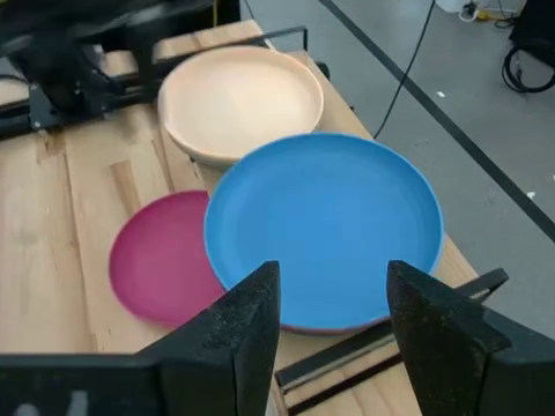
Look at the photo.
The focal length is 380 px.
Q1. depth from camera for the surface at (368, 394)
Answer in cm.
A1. 42.1 centimeters

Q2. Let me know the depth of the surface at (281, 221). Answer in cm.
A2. 34.9 centimeters

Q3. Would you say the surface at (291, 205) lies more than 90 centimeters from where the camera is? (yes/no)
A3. No

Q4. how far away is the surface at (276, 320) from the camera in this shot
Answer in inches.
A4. 3.7 inches

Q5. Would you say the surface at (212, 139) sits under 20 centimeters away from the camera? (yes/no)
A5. No

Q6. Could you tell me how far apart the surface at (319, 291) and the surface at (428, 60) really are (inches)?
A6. 96.1 inches

